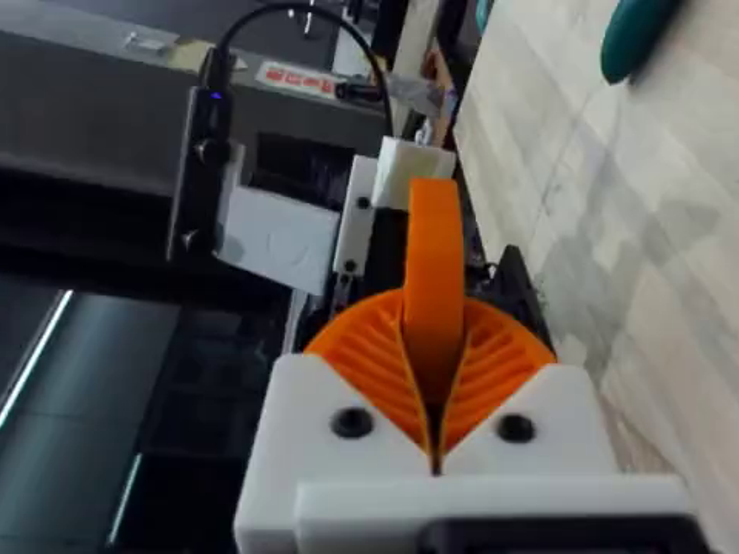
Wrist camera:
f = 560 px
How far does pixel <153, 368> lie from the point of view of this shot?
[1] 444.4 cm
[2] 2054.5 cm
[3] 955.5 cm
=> 1
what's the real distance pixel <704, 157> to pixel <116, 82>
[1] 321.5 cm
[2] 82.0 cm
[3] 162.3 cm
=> 1
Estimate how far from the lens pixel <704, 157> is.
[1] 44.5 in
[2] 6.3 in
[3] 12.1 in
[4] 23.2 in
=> 3
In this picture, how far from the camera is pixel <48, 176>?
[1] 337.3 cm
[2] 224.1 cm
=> 1
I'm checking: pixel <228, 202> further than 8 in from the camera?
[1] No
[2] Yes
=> 2
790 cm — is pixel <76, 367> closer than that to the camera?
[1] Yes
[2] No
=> 1
